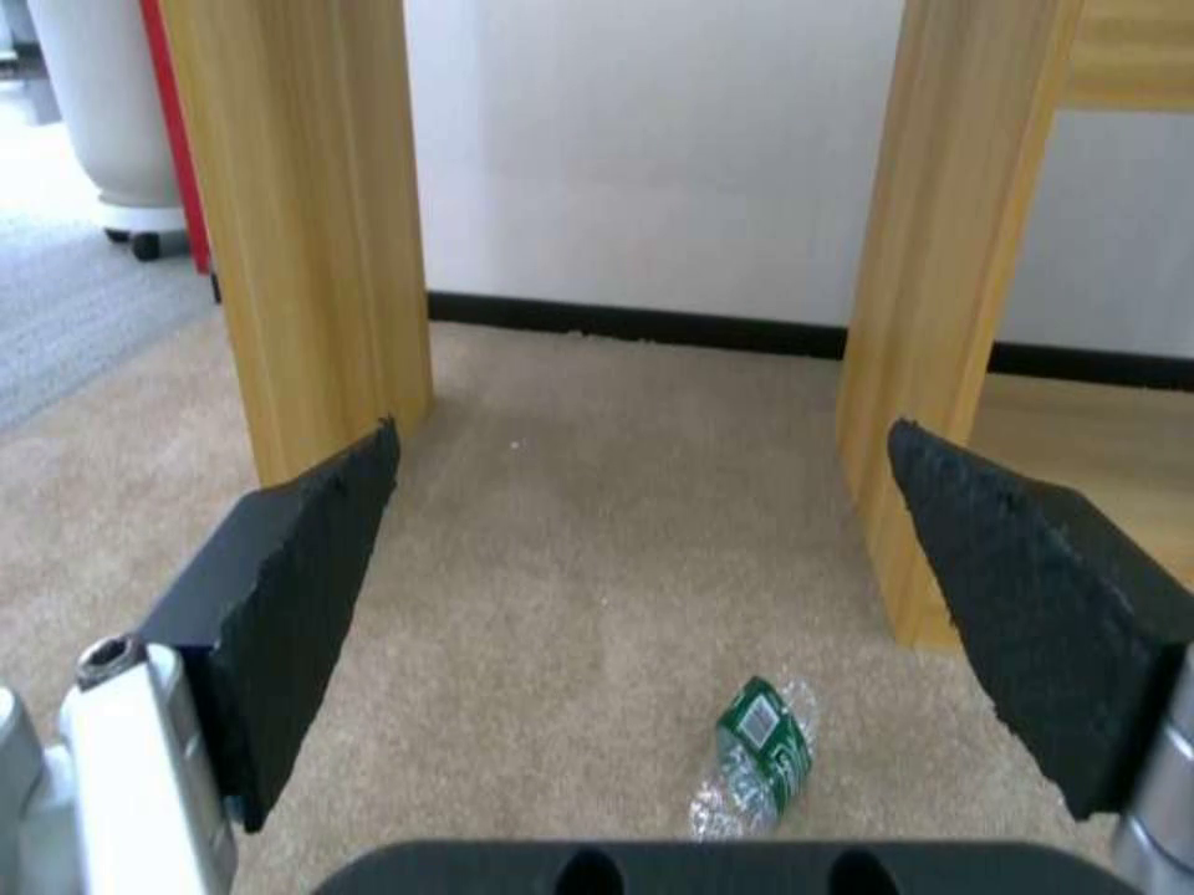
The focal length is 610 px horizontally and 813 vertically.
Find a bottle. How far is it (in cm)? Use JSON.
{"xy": [756, 775], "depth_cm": 46.1}
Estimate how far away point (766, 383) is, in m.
1.060
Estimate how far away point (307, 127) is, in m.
0.615
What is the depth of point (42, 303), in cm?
129.6
